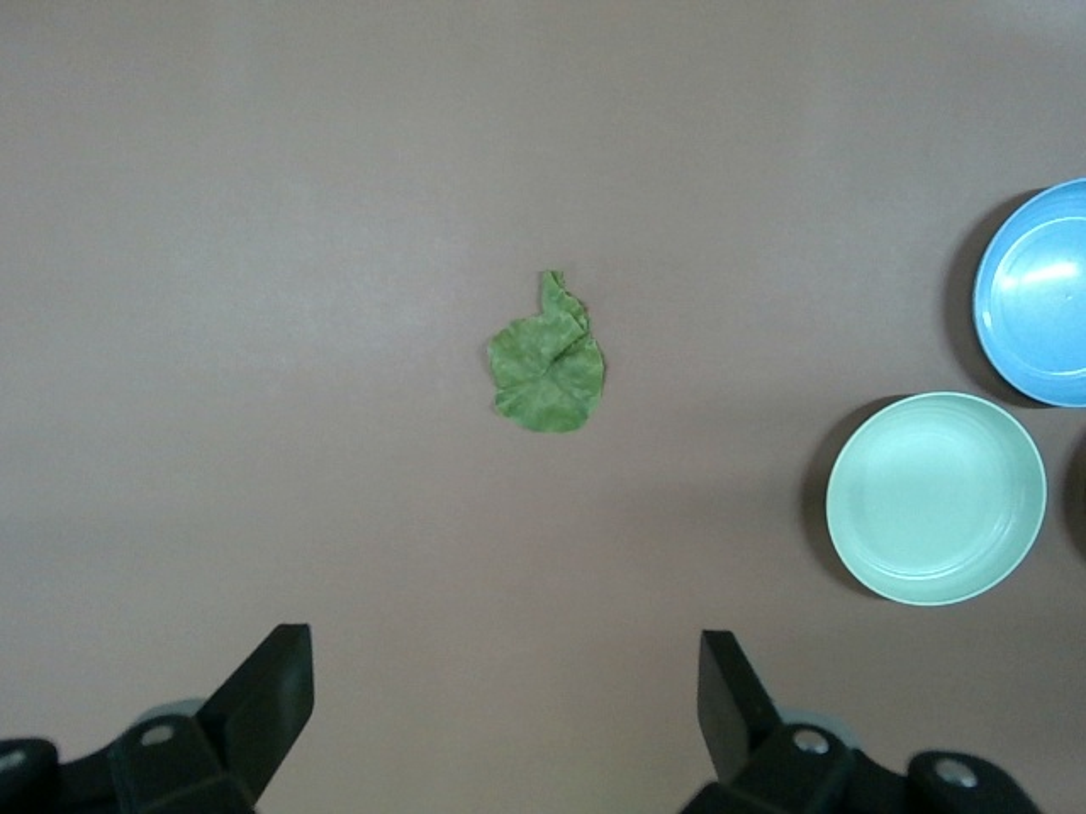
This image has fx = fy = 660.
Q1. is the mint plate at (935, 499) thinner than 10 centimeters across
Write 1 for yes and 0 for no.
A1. 0

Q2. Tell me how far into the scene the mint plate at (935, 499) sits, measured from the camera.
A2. 608 millimeters

